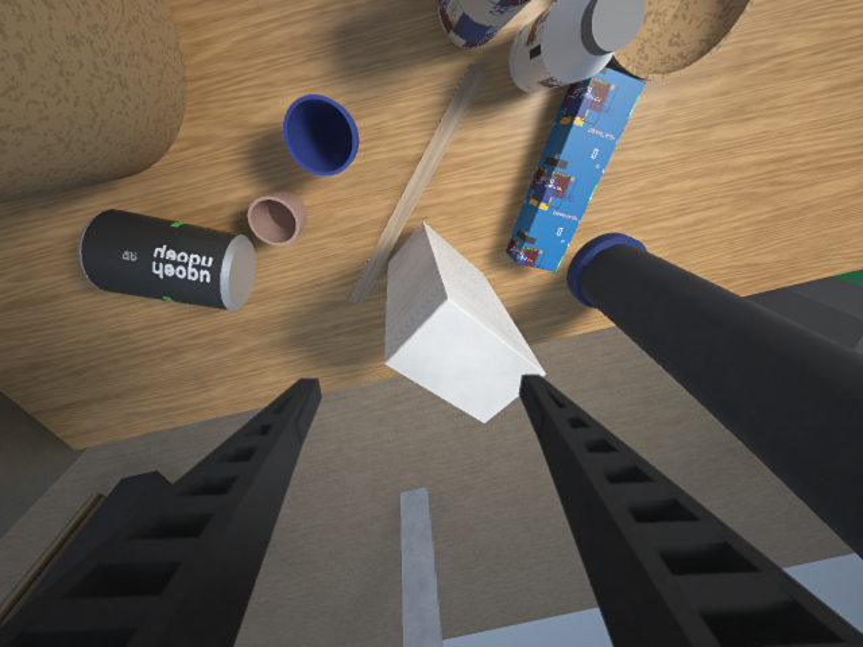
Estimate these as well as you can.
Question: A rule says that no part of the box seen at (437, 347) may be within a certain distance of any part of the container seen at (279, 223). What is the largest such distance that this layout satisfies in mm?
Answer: 90

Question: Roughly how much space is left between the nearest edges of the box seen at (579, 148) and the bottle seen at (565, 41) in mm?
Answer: 11

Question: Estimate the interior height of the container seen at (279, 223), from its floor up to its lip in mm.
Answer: 40

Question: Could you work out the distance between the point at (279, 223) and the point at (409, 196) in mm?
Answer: 133

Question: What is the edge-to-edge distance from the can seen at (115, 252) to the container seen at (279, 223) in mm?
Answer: 18

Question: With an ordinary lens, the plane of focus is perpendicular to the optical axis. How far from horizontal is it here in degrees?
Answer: 31

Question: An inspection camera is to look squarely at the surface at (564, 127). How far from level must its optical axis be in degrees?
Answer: 1

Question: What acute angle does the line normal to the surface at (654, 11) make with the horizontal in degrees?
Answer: 90

